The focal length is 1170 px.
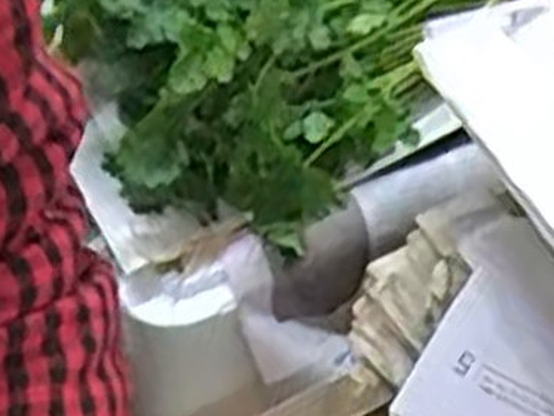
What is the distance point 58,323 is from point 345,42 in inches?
10.22

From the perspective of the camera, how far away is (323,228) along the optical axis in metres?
0.581

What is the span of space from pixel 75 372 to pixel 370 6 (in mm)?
282

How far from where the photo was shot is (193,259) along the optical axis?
563 mm

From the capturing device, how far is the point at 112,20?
1.796 ft

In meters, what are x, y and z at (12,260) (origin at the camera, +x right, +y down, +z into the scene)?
(-0.083, 0.017, 0.379)

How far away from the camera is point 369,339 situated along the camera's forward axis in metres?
0.526

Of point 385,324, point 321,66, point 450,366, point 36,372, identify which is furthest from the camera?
point 321,66

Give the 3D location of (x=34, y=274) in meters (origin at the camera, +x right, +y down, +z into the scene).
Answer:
(-0.077, 0.021, 0.383)

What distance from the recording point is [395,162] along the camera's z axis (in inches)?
24.41

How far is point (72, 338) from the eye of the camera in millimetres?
387

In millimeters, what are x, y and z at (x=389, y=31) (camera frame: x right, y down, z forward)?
(58, -91, 602)

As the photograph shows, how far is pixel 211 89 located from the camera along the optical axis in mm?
556

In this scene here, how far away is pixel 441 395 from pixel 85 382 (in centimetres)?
15.1

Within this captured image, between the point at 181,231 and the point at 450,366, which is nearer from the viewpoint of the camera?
the point at 450,366

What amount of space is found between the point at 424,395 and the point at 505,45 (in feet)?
0.482

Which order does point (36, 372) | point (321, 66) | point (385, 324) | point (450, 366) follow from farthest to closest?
1. point (321, 66)
2. point (385, 324)
3. point (450, 366)
4. point (36, 372)

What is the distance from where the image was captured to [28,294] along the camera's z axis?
37.9 cm

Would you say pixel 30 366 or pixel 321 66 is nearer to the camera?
pixel 30 366

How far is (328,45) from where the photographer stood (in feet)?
1.924

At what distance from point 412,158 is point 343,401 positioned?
0.160 metres

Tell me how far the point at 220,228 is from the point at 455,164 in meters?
0.125

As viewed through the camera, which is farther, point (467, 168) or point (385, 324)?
point (467, 168)
